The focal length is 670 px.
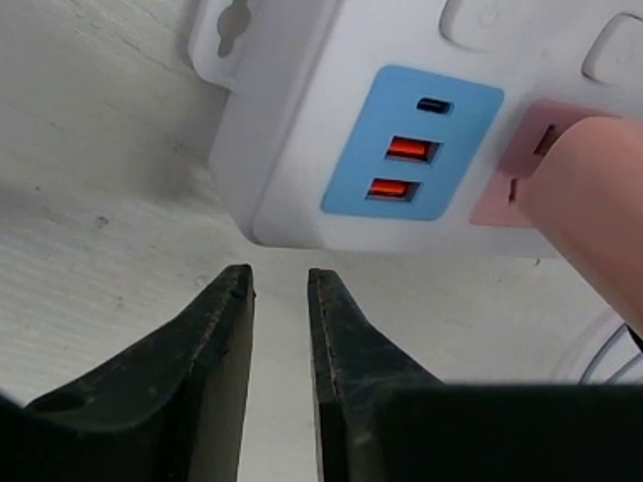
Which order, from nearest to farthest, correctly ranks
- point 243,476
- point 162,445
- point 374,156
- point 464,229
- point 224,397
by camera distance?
1. point 162,445
2. point 224,397
3. point 374,156
4. point 464,229
5. point 243,476

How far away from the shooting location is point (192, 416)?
81 millimetres

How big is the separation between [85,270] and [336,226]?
6.4cm

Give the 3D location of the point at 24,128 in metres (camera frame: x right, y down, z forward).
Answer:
(-0.060, -0.023, 0.132)

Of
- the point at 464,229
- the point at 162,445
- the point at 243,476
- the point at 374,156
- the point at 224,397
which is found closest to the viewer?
the point at 162,445

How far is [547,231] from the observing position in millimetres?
145

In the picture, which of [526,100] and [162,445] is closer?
[162,445]

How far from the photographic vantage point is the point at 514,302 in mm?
251

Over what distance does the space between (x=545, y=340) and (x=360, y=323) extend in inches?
7.64

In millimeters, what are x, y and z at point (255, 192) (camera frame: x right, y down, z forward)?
(-13, -10, 131)

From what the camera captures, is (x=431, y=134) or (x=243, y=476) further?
(x=243, y=476)

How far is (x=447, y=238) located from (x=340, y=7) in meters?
0.067

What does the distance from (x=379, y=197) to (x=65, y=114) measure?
0.222 feet

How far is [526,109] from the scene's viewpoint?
0.142m

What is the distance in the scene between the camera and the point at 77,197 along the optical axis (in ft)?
0.483

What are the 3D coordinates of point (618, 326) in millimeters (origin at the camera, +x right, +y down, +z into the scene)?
(132, 38, 300)

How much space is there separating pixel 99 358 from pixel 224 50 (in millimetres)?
93

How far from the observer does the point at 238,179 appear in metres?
0.139

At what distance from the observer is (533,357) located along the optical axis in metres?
0.284

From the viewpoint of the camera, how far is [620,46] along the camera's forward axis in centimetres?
14.0

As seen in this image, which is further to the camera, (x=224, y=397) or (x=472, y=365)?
(x=472, y=365)

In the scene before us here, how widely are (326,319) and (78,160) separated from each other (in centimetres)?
7.0

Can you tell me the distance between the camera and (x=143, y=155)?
14.7 centimetres
